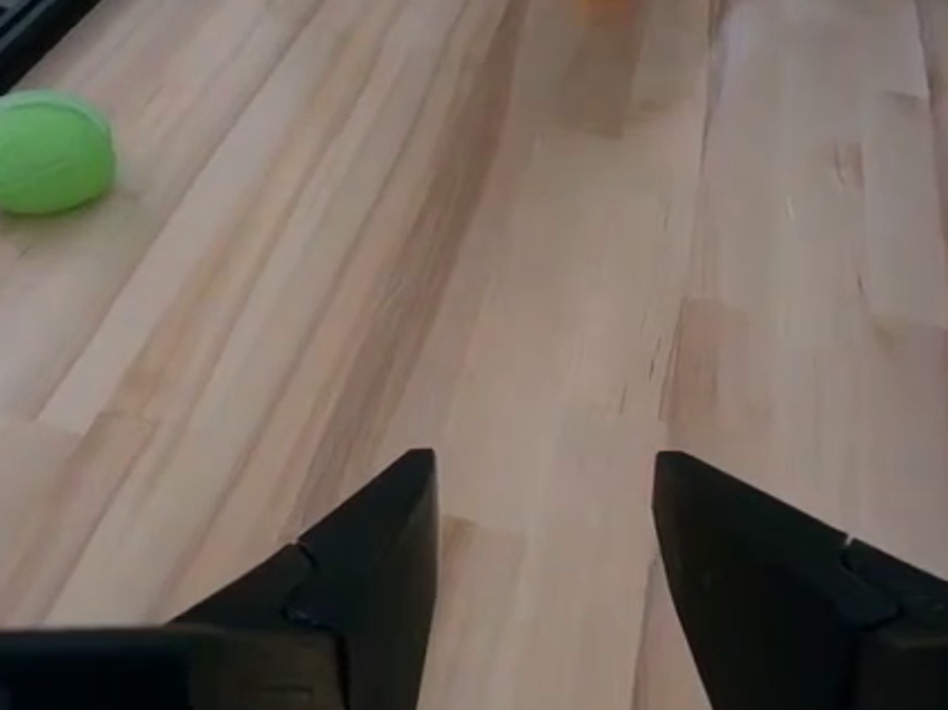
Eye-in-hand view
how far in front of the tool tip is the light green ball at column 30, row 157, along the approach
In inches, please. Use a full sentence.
Depth-wise, along the approach, the light green ball at column 30, row 157 lies in front of the fingers by 9.7 inches.
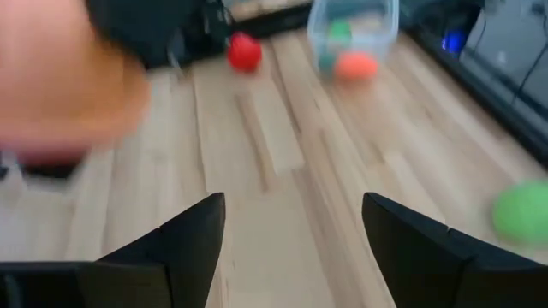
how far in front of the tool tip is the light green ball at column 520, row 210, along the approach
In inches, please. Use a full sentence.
Depth-wise, along the approach, the light green ball at column 520, row 210 lies in front of the fingers by 5.2 inches.
